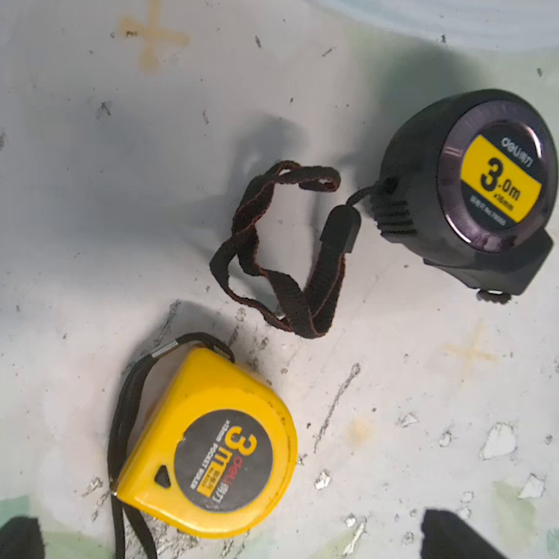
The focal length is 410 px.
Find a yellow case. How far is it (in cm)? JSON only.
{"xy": [220, 421], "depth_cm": 14.1}
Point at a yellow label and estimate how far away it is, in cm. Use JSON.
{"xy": [495, 177], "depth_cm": 14.1}
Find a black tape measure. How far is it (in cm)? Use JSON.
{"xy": [462, 193], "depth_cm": 13.9}
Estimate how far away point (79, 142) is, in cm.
14.4
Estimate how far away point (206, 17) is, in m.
0.148
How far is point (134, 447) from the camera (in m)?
0.146
